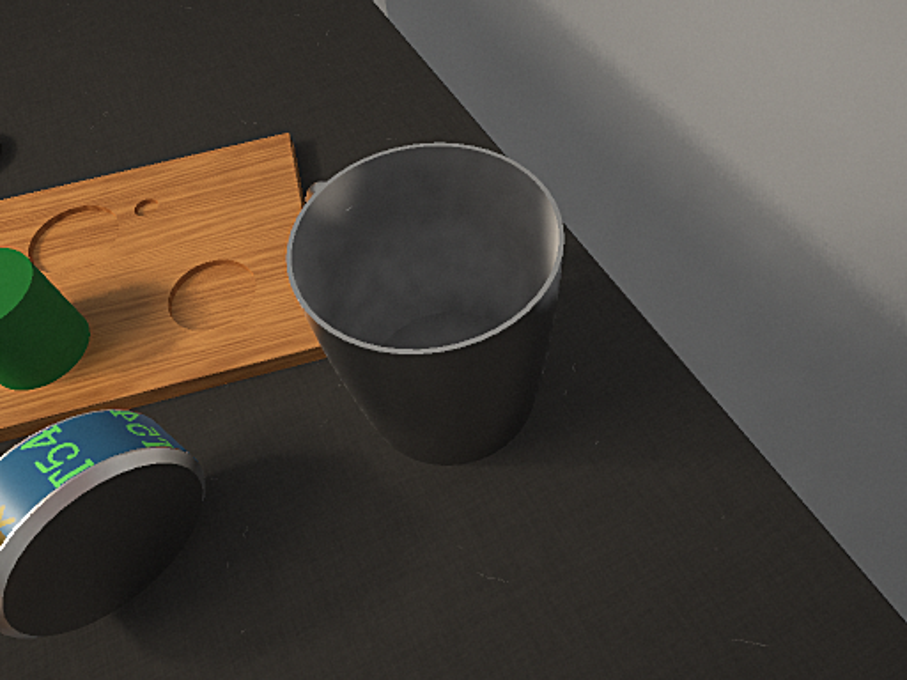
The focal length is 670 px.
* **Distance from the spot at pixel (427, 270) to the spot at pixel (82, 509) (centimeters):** 17.3
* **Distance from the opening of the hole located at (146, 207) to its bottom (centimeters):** 0.4
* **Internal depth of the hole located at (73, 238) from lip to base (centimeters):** 0.4
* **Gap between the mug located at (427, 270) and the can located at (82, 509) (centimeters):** 6.6
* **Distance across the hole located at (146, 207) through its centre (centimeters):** 1.4
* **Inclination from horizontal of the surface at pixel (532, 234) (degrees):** 88
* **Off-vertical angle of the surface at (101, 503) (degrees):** 0
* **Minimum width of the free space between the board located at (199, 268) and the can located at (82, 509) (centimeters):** 4.4
